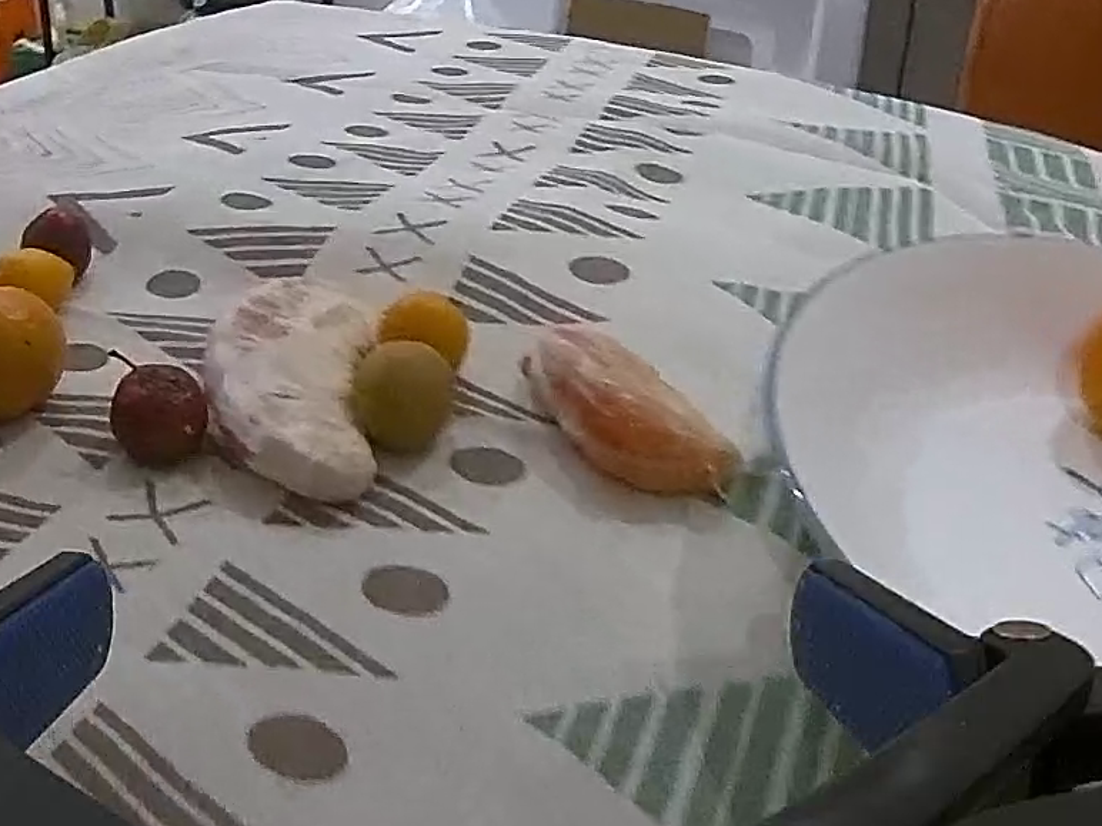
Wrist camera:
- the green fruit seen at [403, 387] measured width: 2.5 cm.
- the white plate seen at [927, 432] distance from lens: 25.2 cm.
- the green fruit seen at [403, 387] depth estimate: 25.6 cm.
